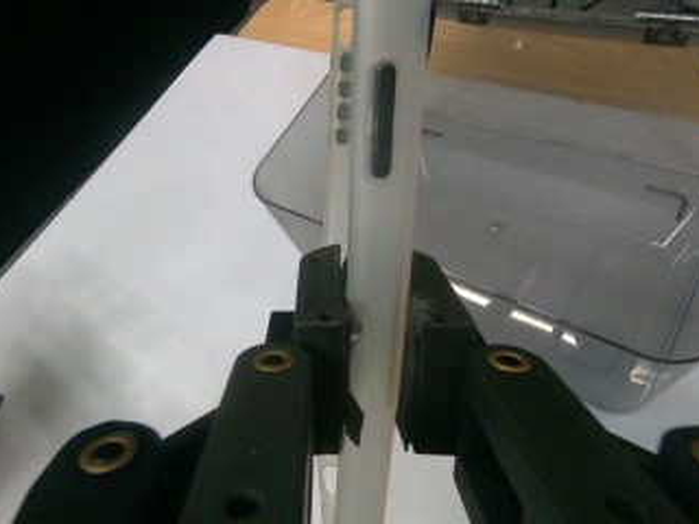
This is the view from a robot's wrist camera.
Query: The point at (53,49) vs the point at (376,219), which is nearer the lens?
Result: The point at (376,219).
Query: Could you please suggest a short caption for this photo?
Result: Gripper holding a pale, slim object
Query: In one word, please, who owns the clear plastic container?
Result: Unknown
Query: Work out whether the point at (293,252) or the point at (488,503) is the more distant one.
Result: The point at (293,252).
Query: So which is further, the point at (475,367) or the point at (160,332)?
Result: The point at (160,332).
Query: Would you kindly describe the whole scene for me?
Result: Two black gripper jaws with brass-coloured fittings are holding a slim, whitish object upright, with a dark elongated slot or button on its edge. Behind it, a clear plastic container rests on a white surface, with some wood-toned surface visible beyond. The upper left corner of the view is very dark.
